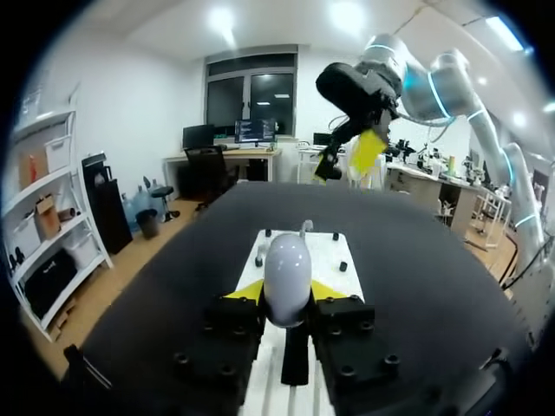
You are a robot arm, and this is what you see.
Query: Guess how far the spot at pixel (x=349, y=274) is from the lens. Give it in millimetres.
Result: 233mm
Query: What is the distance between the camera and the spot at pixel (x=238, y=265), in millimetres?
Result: 258mm
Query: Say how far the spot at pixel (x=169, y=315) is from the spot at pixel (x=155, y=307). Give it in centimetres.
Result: 2.8cm
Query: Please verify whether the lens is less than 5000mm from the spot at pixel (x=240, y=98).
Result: yes
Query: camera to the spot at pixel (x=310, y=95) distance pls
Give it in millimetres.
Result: 2333mm
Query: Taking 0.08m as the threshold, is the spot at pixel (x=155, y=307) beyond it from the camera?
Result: yes
